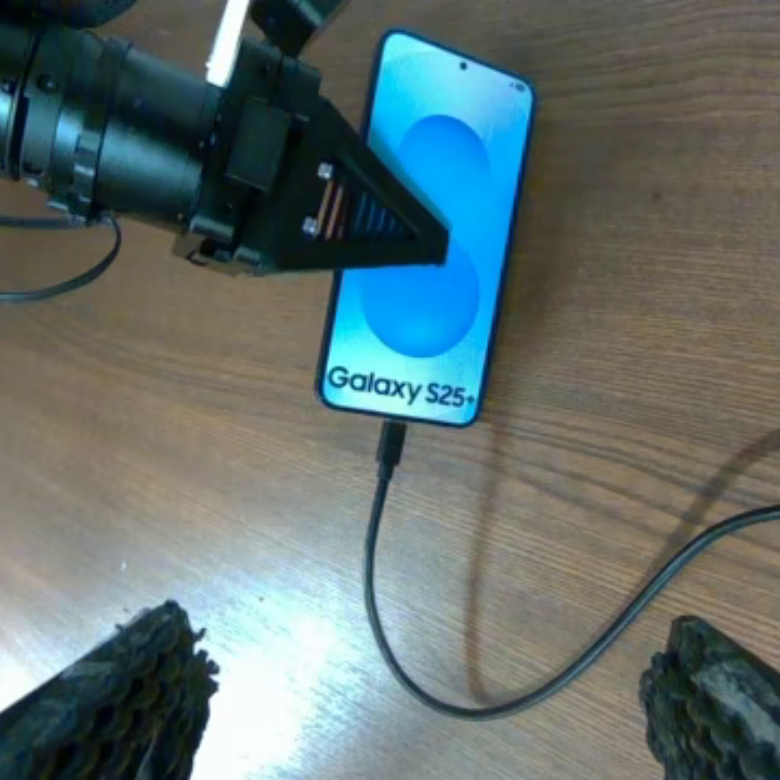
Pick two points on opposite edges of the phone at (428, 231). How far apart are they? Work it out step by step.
Real size ≈ 15.5 cm
Edges: (395, 417), (461, 55)
Size in the image = √((461 - 395)² + (417 - 55)²) = 368 px
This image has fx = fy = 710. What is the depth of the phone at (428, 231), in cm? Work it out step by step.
Depth = focal length × real size / size in the image = 710 × 15.5 / 368 = 29.9 cm
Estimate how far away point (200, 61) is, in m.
0.506
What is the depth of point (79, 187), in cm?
22.6
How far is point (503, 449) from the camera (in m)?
0.315
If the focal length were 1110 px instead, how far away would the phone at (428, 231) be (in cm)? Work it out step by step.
Depth = focal length × real size / size in the image = 1110 × 15.5 / 368 = 46.8 cm
